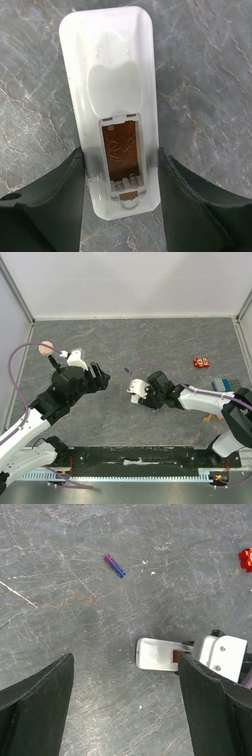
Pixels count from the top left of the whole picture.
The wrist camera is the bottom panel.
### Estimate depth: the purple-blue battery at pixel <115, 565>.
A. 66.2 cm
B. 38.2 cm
B.

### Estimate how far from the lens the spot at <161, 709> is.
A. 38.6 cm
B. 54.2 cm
A.

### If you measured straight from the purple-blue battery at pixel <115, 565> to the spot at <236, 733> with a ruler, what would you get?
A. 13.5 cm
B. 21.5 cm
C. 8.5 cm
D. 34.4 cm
D.

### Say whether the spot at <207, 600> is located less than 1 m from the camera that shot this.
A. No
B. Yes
B.

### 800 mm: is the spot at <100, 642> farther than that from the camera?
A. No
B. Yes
A.

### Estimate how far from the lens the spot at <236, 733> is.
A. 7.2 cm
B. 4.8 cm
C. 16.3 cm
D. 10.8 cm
A.

